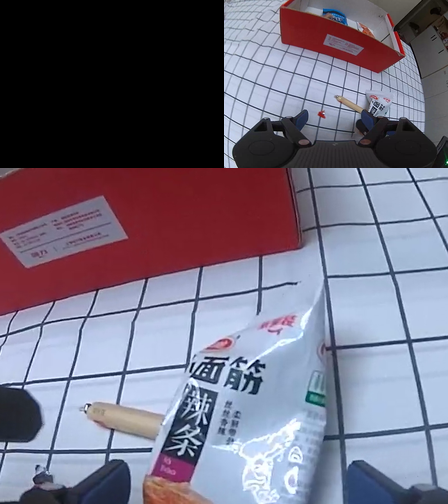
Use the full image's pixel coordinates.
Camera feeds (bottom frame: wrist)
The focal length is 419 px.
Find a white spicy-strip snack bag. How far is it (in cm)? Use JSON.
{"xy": [249, 451], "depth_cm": 14.9}
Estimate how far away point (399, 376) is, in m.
0.185
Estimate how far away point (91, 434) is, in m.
0.210
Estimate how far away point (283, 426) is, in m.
0.152
